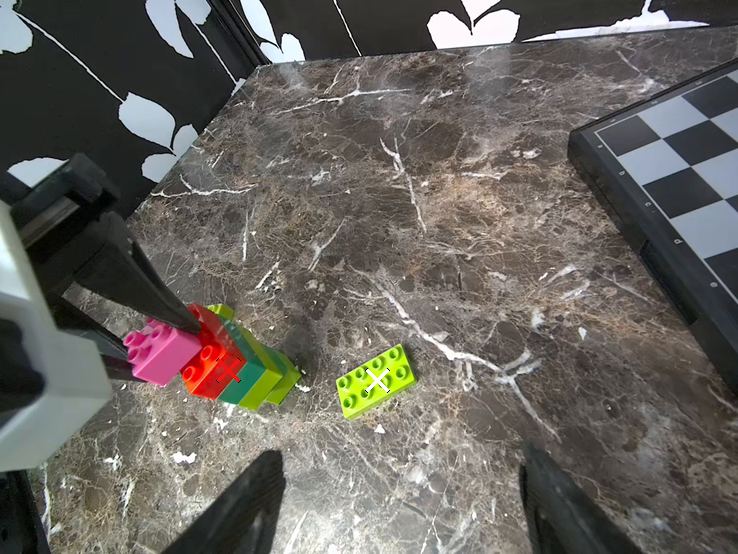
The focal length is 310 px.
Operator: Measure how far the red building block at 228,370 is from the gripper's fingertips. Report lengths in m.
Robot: 0.163 m
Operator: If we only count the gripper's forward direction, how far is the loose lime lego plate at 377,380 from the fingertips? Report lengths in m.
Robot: 0.130 m
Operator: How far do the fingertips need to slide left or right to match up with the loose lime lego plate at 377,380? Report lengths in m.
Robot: left 0.019 m
